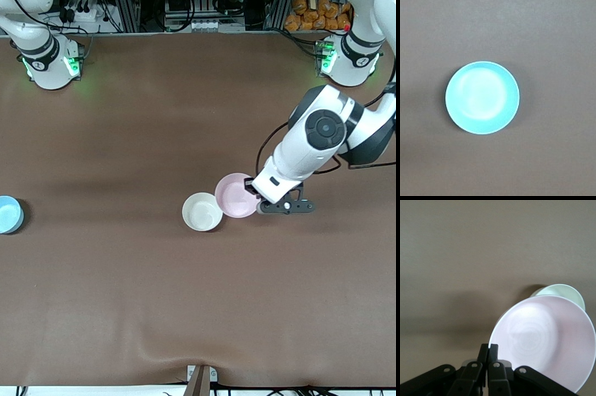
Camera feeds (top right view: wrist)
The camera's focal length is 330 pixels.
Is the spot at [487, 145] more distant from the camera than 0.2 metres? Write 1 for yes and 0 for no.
1

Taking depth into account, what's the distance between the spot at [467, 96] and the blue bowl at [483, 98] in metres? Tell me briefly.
approx 0.026 metres

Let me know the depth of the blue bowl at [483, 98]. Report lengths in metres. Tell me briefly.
Maybe 0.573 metres.

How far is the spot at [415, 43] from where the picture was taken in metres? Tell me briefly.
It's about 0.552 metres away.

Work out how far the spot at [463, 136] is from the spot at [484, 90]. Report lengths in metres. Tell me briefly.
I get 0.090 metres.

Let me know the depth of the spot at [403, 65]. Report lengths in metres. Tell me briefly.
The spot at [403, 65] sits about 0.554 metres away.

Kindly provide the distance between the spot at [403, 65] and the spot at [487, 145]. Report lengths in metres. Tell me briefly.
0.204 metres

